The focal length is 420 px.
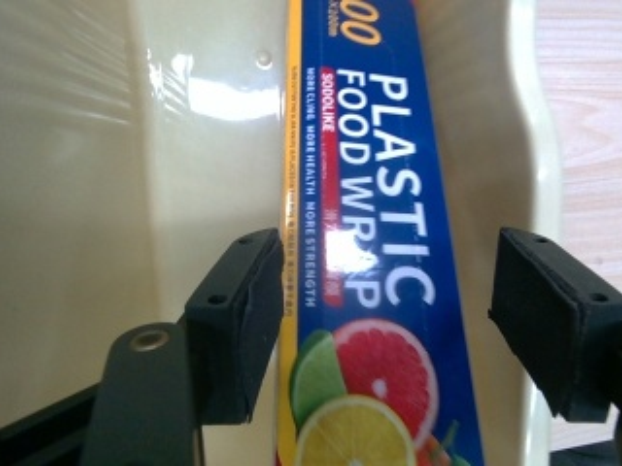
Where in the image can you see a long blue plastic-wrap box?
[374, 241]

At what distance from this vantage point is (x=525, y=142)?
117 millimetres

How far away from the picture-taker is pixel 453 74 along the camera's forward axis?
14.8cm

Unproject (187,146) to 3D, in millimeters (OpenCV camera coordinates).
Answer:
(-69, -49, 245)

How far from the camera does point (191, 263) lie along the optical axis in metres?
0.26

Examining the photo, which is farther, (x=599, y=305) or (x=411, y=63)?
(x=411, y=63)

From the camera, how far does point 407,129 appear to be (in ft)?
0.44

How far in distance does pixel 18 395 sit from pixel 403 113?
5.60 inches

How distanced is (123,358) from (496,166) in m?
0.12

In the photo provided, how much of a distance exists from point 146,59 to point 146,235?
0.313 feet

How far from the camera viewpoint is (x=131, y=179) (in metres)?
0.22

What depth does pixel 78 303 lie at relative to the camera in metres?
0.16

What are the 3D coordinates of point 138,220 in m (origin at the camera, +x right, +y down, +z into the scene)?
(-0.089, -0.007, 0.228)

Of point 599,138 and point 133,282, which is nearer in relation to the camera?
point 133,282

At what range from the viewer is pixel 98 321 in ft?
0.58

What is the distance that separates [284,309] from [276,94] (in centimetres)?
17.9

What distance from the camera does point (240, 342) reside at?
7.4 centimetres
